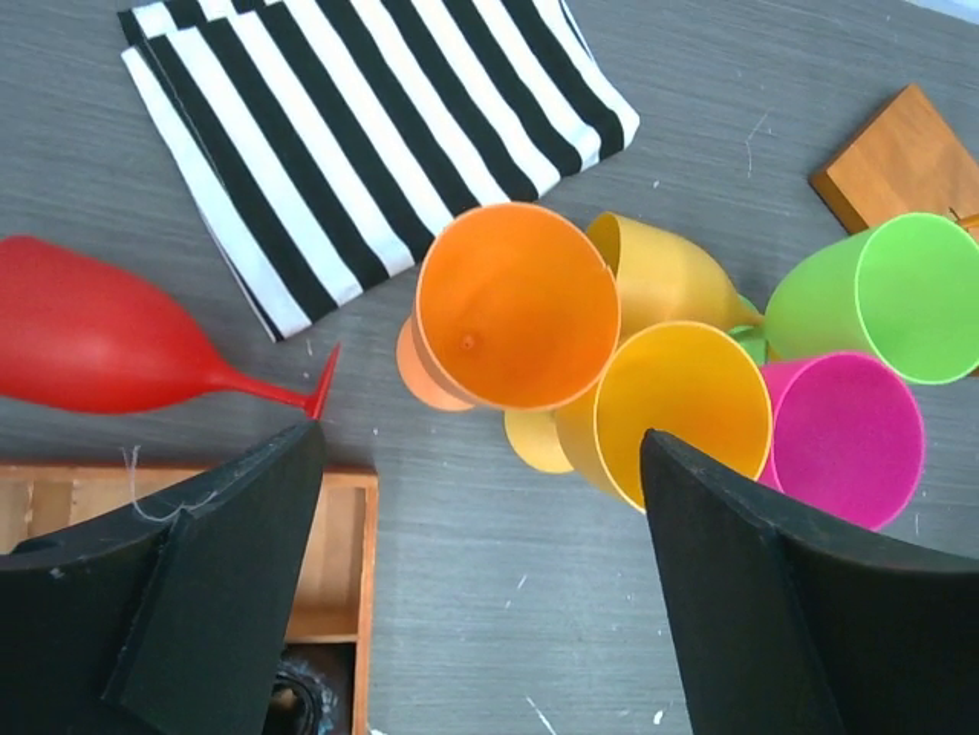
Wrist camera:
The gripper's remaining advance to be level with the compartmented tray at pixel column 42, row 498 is 5.8 cm.
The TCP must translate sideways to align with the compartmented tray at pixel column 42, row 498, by 22.6 cm left.
